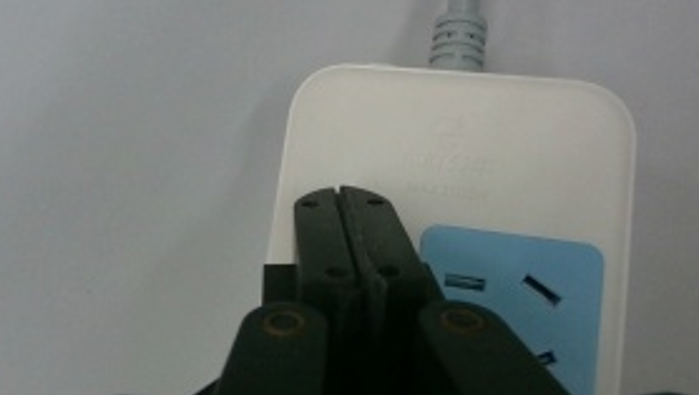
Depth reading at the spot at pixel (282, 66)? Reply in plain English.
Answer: 153 mm from the camera.
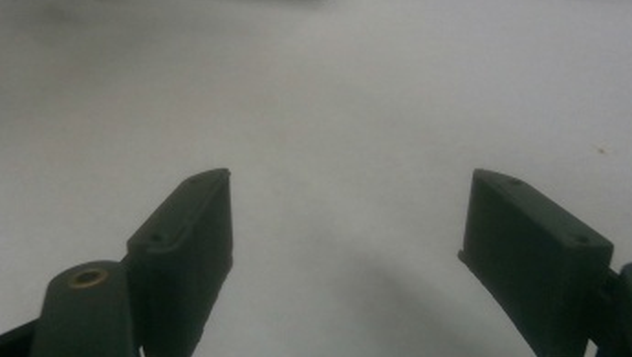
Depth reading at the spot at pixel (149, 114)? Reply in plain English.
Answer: 190 mm from the camera.
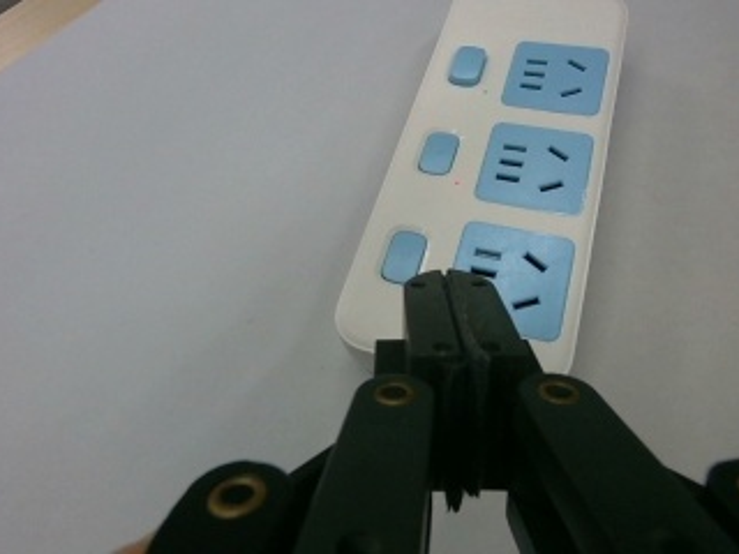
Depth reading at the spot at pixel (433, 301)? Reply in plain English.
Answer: 101 mm from the camera.
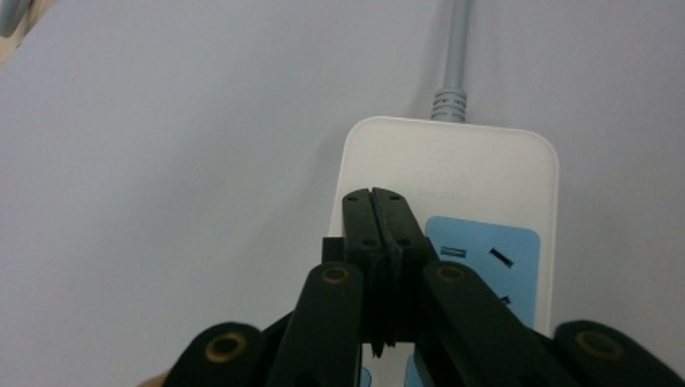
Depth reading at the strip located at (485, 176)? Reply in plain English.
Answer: 113 mm from the camera.
